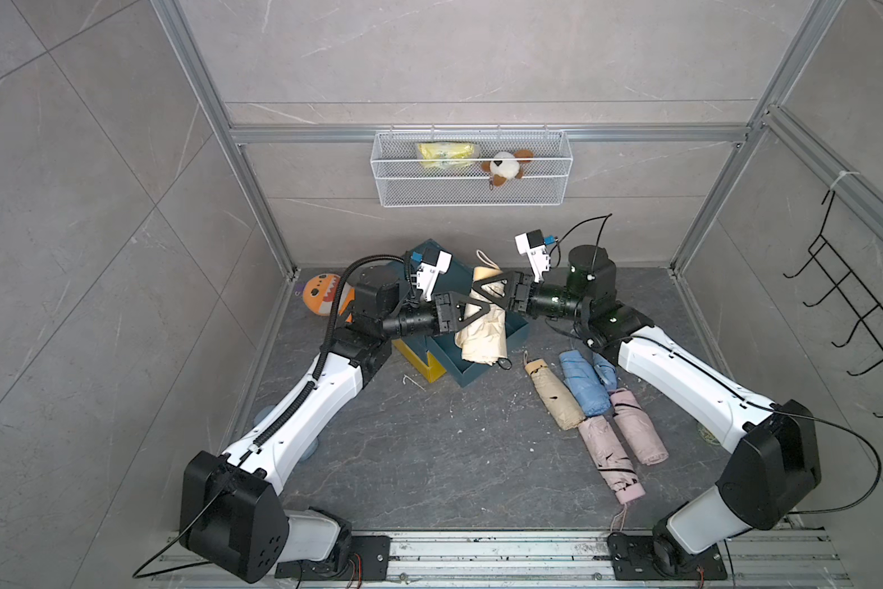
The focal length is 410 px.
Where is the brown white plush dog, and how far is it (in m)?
(504, 165), 0.871 m
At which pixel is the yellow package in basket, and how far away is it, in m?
(431, 154), 0.854 m
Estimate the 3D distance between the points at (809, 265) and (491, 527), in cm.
80.5
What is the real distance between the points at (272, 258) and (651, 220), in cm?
109.5
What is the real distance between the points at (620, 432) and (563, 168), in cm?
59.2
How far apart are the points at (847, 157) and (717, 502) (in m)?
0.666
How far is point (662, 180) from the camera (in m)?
1.047
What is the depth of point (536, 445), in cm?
89.1
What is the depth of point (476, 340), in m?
0.682
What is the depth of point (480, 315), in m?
0.691
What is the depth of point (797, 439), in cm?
44.2
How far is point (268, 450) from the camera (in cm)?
44.0
